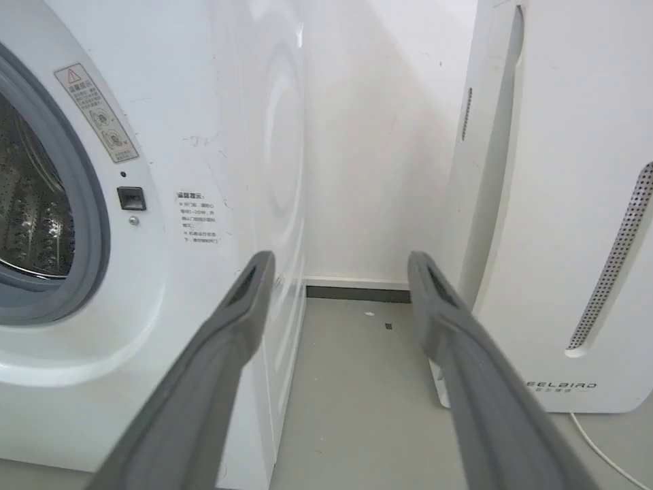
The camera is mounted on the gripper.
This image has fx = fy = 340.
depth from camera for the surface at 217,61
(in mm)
Around 237 millimetres.

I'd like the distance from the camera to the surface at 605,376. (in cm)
The depth is 56.1 centimetres.

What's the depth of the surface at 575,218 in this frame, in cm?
It's roughly 42.0 centimetres from the lens.

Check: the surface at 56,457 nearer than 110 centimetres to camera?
yes

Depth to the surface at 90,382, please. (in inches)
About 15.9 inches from the camera.

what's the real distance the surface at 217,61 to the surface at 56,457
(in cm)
63.1 centimetres

